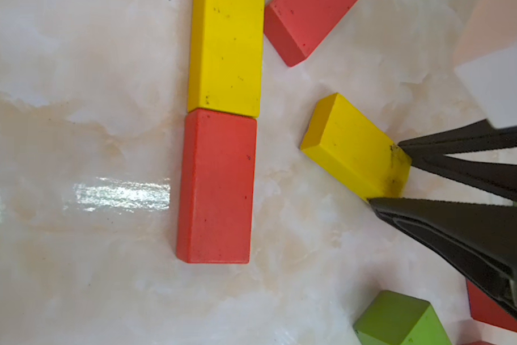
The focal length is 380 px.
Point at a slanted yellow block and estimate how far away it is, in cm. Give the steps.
Pixel: (346, 144)
Edges: (313, 115), (401, 191)
Size in pixels = √((401 - 313)² + (191 - 115)²) = 116 px
Physical size ≈ 6.2 cm
Distance = focal length · physical size / size in pixels = 380 · 6.2 / 116 = 20.3 cm
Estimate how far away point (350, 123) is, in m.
0.188
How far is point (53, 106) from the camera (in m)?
0.146
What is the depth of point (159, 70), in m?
0.164
